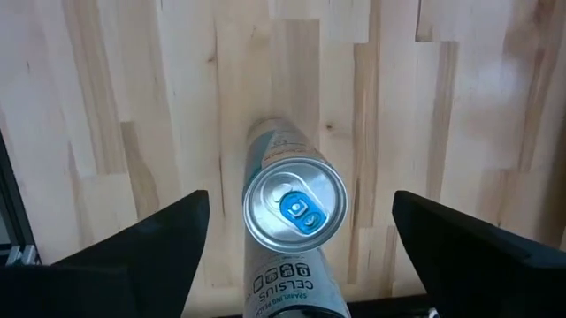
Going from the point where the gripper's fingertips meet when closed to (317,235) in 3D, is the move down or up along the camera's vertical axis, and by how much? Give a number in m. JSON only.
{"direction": "down", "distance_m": 0.022}

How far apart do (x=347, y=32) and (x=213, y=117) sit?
0.138m

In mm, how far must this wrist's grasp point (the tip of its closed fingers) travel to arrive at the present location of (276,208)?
35

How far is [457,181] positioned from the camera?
0.300 metres

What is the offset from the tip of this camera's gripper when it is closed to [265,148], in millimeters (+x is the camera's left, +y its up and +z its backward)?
(20, 23, -55)

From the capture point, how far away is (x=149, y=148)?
258 millimetres

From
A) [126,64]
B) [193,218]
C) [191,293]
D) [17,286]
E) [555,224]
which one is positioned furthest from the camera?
[555,224]

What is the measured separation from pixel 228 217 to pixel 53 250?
0.563ft

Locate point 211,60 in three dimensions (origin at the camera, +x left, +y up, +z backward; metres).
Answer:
(0.059, 0.082, -0.243)

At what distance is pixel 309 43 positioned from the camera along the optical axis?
248 mm

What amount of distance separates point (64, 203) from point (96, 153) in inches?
2.38

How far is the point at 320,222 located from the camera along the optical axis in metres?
0.145

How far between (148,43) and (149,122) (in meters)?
0.065

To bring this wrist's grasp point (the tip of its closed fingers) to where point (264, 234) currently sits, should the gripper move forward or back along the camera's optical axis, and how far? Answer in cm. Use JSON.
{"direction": "forward", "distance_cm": 3.4}

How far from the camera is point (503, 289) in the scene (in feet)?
0.201

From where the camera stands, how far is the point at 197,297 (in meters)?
0.307

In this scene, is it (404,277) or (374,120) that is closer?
(374,120)

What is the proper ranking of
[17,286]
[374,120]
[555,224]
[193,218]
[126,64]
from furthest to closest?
[555,224], [374,120], [126,64], [193,218], [17,286]

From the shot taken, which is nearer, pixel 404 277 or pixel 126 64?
pixel 126 64

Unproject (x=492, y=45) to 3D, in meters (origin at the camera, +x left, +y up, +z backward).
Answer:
(-0.195, 0.103, -0.264)

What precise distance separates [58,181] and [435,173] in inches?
14.25

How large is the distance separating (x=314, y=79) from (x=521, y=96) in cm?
20.9

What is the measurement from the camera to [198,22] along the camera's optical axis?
0.768 feet

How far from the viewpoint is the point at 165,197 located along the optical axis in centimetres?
27.3

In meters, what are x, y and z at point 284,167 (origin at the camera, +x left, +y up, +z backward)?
(-0.001, -0.005, -0.138)

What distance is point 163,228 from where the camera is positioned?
7.3cm

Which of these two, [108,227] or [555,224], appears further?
[555,224]
